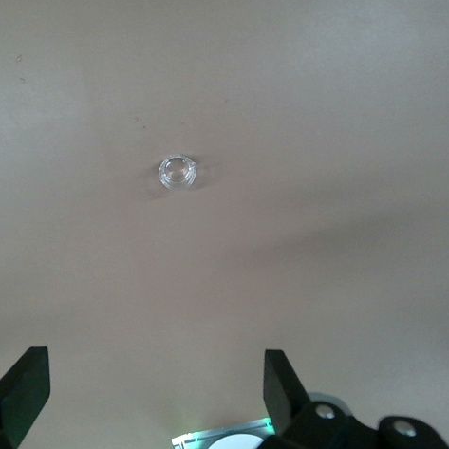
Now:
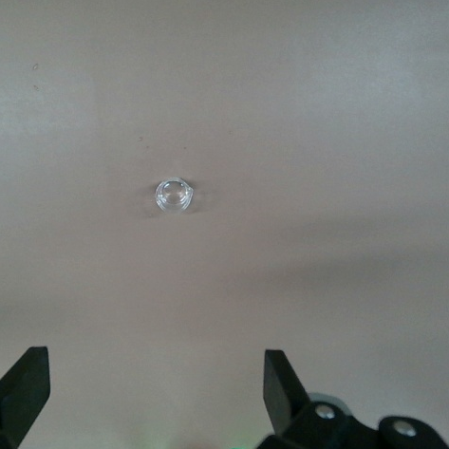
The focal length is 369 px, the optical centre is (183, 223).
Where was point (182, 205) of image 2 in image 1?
[187, 181]
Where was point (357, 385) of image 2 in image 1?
[382, 340]
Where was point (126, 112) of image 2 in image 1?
[118, 94]
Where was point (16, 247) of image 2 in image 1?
[25, 245]
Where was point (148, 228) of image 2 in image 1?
[155, 209]
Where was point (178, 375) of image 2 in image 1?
[203, 352]
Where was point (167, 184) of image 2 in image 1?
[169, 162]
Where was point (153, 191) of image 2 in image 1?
[156, 171]
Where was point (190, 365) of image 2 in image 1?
[214, 341]
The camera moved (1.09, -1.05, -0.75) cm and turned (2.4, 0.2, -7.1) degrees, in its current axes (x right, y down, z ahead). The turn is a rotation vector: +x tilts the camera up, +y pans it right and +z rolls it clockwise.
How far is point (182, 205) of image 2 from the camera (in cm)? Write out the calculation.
Same point in image 1: (187, 181)
Lens distortion: small
Corrected for the turn = (187, 181) rotated by (-2.4, -0.2, 7.1) degrees = (190, 197)
Parallax in x = 190 - 182 = 8 px, too small to triangulate
Estimated depth ~ 56.3 cm
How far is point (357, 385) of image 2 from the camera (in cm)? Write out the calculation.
Same point in image 1: (382, 340)
Lens distortion: small
Corrected for the turn = (382, 340) rotated by (-2.4, -0.2, 7.1) degrees = (366, 381)
Parallax in x = 366 - 357 = 9 px, too small to triangulate
Estimated depth ~ 62.6 cm
